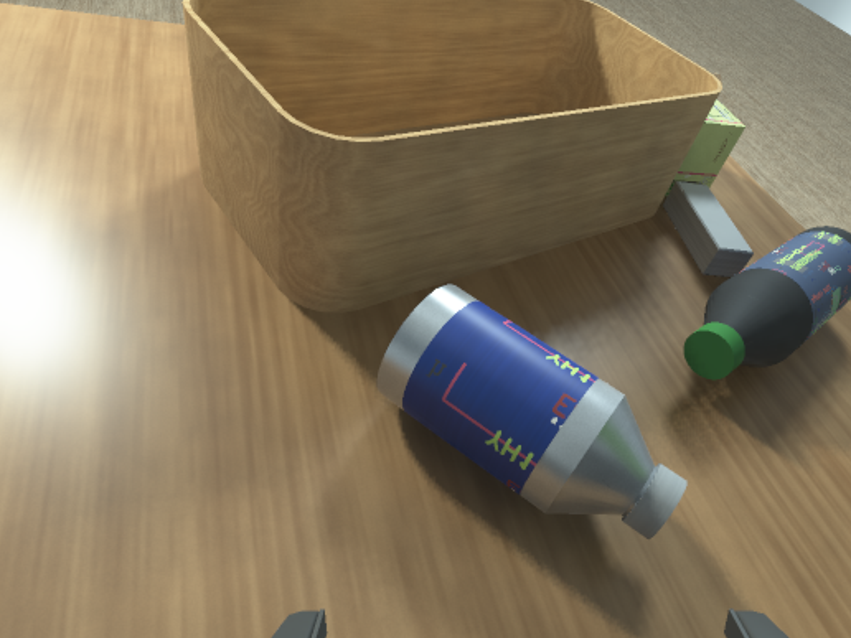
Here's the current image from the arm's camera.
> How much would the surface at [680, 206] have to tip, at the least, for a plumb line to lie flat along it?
1 degree
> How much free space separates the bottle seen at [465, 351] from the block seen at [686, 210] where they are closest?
20.8 cm
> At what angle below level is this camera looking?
43 degrees
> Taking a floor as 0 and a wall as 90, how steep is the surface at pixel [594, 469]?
56 degrees
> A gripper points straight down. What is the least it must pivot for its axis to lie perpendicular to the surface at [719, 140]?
90 degrees
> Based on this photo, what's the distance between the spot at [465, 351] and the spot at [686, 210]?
30.0 cm
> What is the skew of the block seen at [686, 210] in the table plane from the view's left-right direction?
86 degrees
